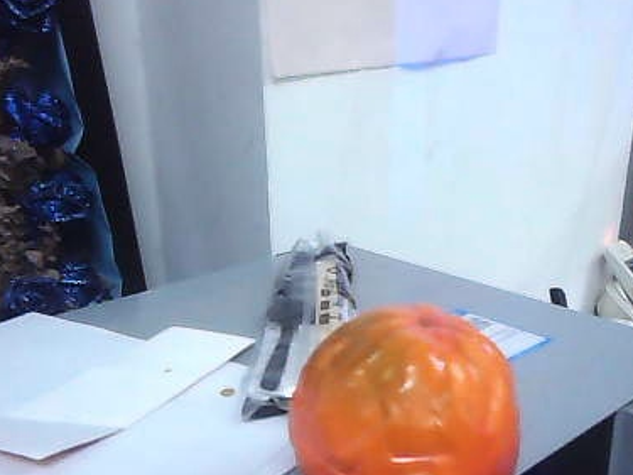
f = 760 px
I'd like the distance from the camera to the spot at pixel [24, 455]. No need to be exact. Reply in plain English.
Depth: 0.30 metres.
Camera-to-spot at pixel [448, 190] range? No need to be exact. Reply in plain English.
0.80 metres or so.
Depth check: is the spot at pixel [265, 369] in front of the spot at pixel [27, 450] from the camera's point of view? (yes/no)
No
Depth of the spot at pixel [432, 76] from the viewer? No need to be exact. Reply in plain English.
The camera is 0.75 metres from the spot at pixel [432, 76].
